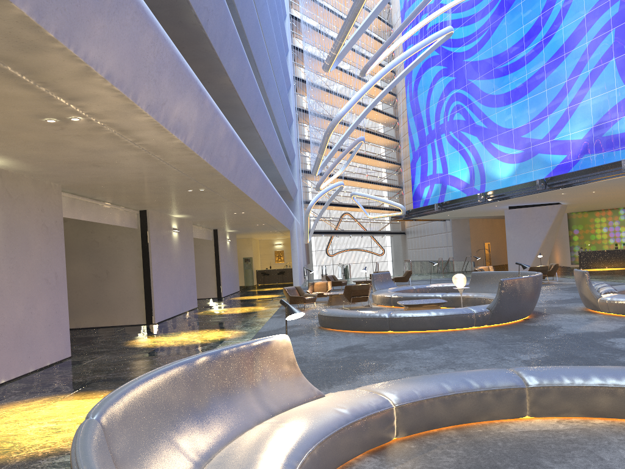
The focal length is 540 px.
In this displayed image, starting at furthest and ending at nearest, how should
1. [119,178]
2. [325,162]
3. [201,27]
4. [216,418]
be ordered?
[325,162] → [119,178] → [201,27] → [216,418]

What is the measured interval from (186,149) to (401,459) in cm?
578

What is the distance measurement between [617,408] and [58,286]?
953 cm

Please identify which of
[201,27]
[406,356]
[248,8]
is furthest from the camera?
[248,8]

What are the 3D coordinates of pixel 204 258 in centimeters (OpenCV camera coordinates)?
(-542, 25, 2707)

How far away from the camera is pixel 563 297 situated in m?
16.3

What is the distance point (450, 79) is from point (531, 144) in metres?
9.50

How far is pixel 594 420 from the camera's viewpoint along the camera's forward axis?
499 centimetres

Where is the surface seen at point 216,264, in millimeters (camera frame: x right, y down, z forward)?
(-4800, 586, 27009)

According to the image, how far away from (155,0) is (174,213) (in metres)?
8.60

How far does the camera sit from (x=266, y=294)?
89.6 ft

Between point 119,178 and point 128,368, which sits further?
point 119,178

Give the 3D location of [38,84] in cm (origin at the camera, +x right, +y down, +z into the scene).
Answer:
(-258, -158, 509)

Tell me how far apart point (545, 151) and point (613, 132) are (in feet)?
13.8

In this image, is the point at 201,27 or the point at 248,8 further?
the point at 248,8

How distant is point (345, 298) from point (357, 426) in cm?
1284

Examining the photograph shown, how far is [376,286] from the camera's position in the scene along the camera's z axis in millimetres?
19126

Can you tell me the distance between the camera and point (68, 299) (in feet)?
53.4

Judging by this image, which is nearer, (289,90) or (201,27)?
(201,27)

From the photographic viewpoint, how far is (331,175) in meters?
48.7

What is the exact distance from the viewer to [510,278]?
37.0ft

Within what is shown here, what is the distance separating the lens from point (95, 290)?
53.4ft

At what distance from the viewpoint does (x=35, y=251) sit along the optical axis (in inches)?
382
